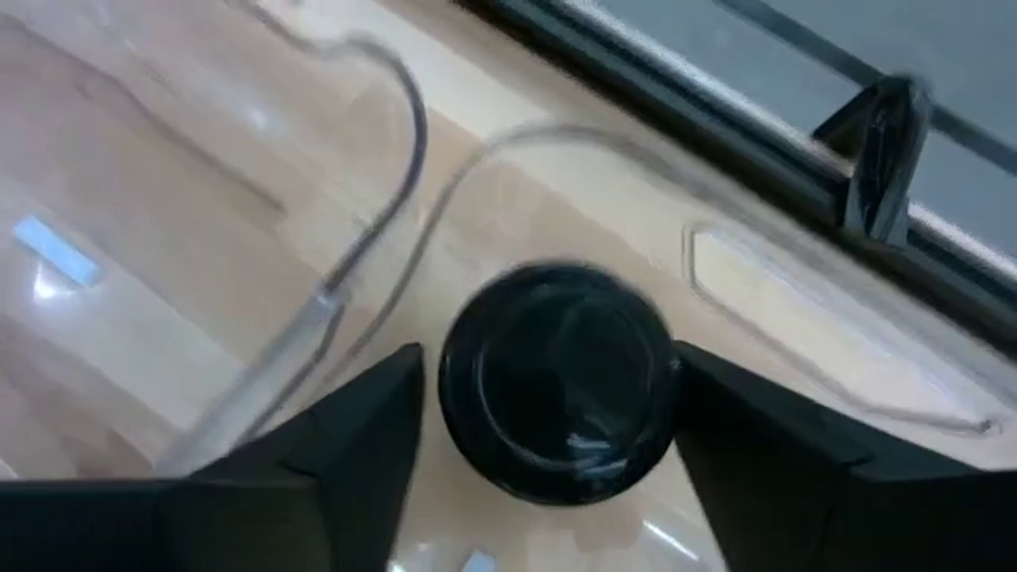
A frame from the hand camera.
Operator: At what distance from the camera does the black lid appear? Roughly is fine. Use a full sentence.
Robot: From where the picture was taken, the black lid is about 9 centimetres away.
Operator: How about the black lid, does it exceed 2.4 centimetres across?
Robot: Yes.
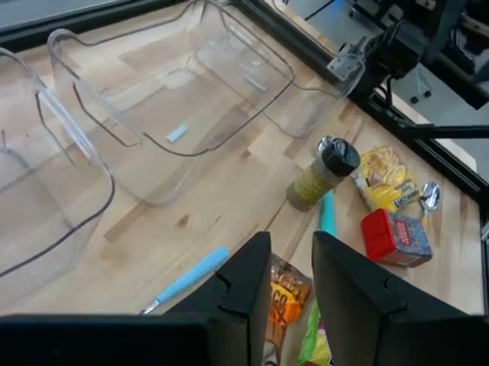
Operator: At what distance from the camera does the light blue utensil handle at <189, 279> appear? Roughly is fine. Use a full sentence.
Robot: From where the picture was taken, the light blue utensil handle at <189, 279> is about 32 centimetres away.
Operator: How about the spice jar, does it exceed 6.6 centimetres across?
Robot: No.
